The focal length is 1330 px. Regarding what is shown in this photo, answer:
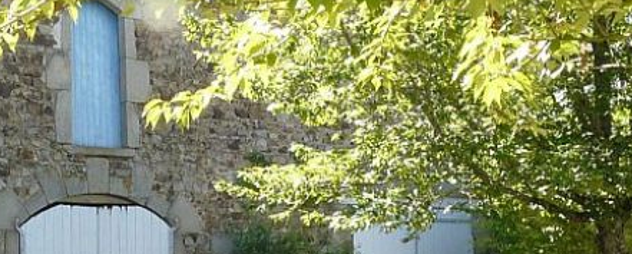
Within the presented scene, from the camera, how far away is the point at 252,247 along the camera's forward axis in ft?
43.9

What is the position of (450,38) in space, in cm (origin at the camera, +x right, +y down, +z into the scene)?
(90, -60, 916)

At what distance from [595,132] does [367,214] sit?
1.71 meters

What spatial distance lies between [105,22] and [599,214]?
5235mm

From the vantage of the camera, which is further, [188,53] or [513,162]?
[188,53]

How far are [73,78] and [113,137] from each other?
72 centimetres

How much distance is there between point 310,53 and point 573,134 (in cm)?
194

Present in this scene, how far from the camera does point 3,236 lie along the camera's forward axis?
11.8 m

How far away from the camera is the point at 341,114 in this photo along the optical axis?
387 inches

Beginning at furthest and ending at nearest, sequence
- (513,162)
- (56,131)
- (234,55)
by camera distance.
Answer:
(56,131)
(513,162)
(234,55)

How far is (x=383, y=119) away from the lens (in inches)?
385

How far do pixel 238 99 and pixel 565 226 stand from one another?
14.2 feet

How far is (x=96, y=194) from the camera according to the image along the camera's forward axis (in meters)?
12.5

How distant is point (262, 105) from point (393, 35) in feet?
18.9

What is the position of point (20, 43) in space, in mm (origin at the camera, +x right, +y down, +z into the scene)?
(-2725, -771, 12168)

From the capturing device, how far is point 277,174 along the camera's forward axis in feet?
33.9

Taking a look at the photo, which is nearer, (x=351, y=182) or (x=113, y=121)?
(x=351, y=182)

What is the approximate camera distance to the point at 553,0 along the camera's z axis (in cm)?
589

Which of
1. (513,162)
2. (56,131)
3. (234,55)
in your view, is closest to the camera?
(234,55)

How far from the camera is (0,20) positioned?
5312 mm

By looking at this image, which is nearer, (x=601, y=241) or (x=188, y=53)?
(x=601, y=241)

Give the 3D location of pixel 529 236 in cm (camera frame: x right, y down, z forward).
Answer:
(238, 122, 1525)

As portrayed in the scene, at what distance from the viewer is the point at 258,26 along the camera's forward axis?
663 cm
